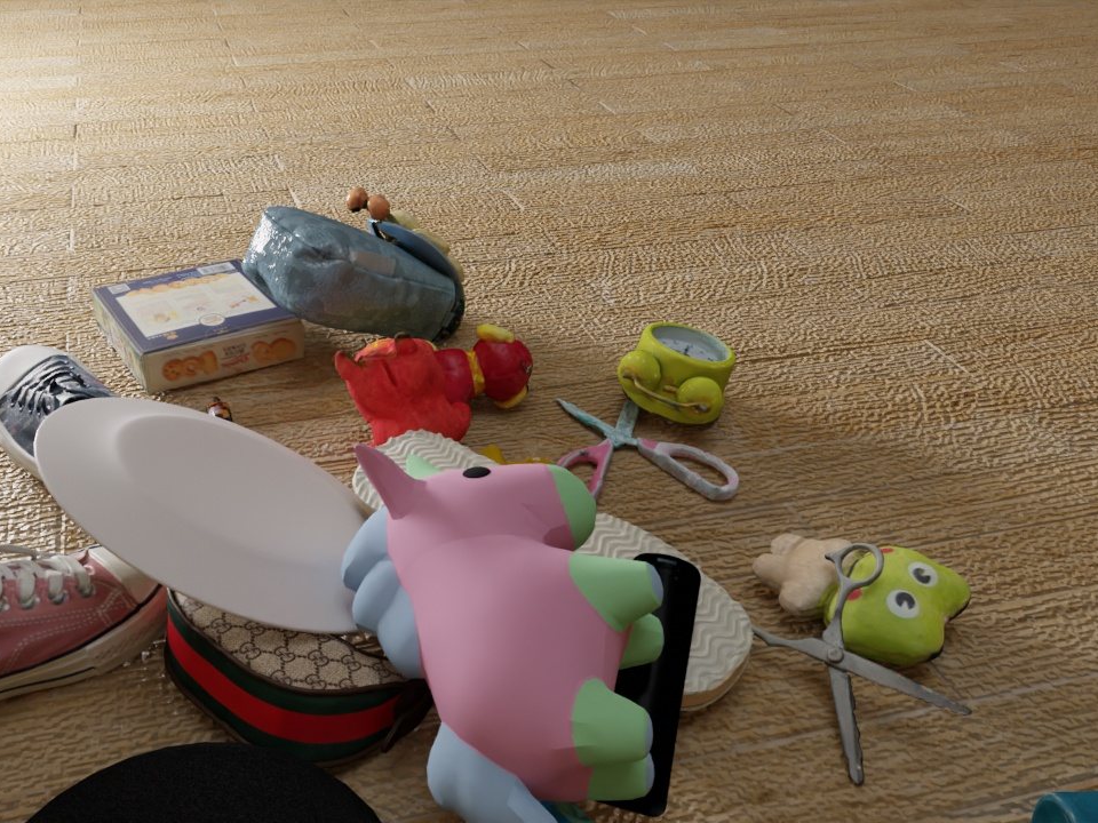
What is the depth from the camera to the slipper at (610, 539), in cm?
64.8
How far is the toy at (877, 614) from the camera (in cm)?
64.0
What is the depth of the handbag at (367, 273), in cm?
90.4
